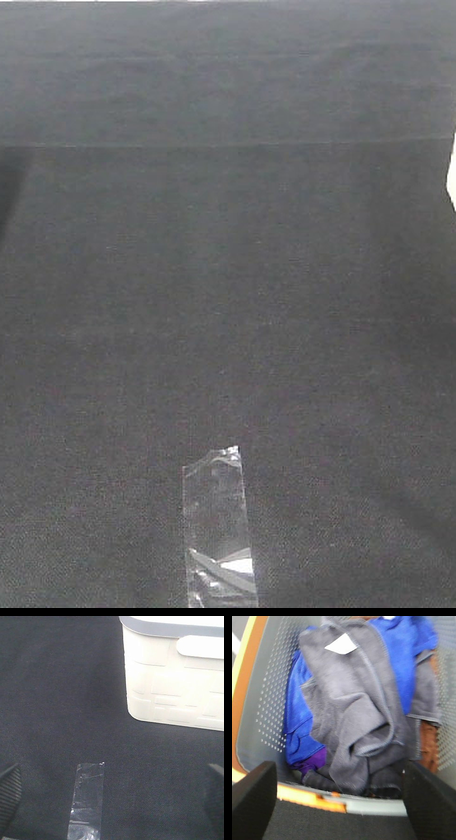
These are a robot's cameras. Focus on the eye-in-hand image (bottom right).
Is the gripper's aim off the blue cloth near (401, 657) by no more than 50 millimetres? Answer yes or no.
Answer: No.
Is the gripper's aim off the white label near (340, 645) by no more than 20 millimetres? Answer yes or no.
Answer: No.
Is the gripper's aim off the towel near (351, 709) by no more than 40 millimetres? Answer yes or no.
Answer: Yes.
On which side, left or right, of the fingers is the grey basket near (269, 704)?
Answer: From what I can see, left.
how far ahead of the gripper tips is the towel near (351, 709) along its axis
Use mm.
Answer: That'd be 167 millimetres.
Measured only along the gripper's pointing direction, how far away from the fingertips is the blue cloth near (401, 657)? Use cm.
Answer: Roughly 29.5 centimetres.
